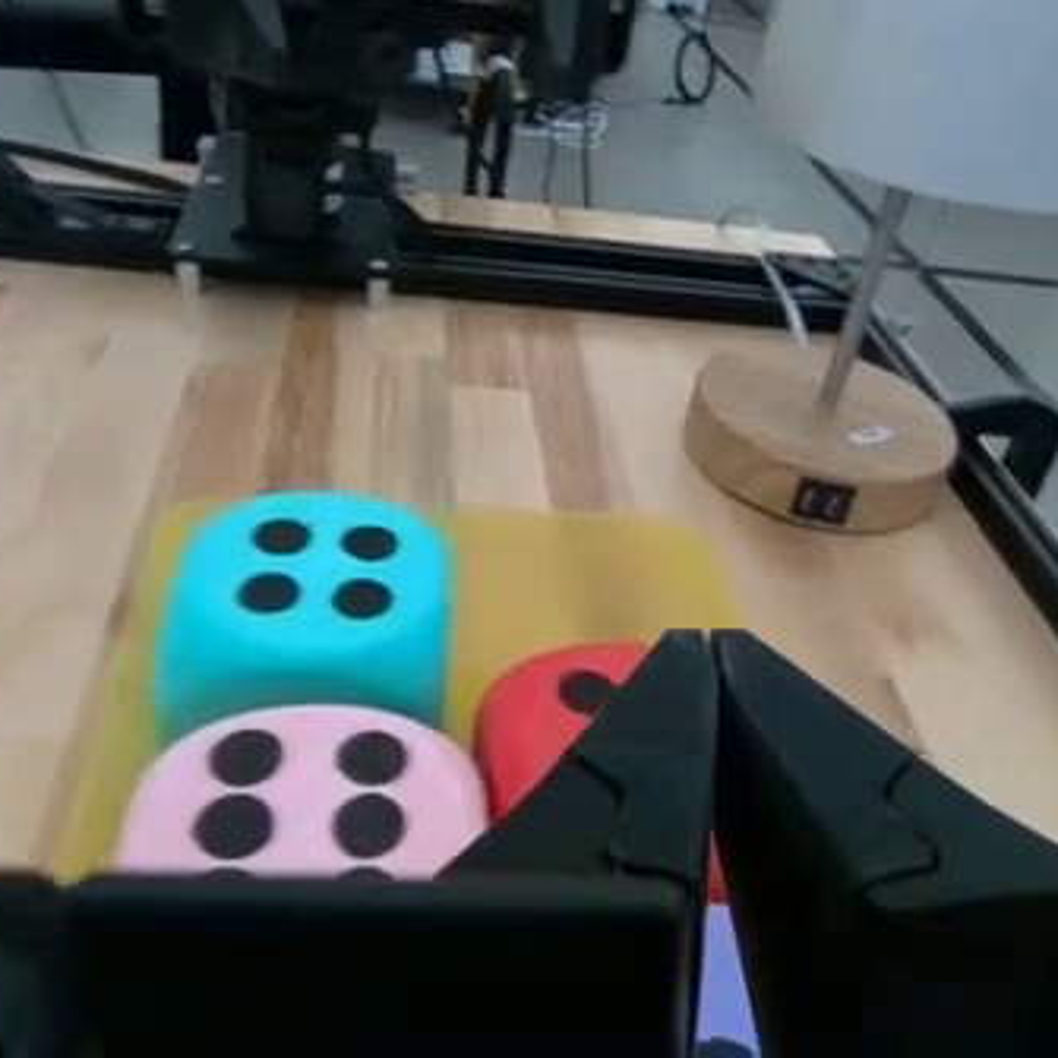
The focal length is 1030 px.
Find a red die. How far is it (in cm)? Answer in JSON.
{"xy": [541, 699], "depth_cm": 27.3}
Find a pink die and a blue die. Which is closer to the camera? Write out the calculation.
Pink die: at (304, 791), depth ~ 23.6 cm
Blue die: at (311, 598), depth ~ 28.6 cm
Compare the depths: 23.6 < 28.6
Closer to the camera: pink die
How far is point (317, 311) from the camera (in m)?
0.594
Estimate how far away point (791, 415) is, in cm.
52.7
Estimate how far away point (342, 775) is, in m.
0.241
